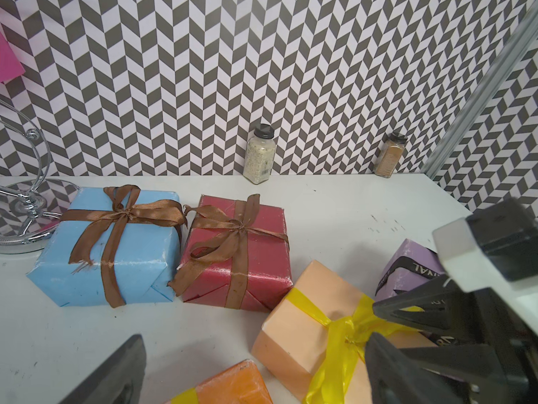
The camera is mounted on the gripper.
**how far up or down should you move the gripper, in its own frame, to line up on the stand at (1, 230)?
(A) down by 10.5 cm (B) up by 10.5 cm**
A

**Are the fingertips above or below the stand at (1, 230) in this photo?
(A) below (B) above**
A

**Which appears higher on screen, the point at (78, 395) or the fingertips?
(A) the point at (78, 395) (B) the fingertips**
B

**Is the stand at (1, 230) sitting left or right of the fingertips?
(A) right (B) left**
B

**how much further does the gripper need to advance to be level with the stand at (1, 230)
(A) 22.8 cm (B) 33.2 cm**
A

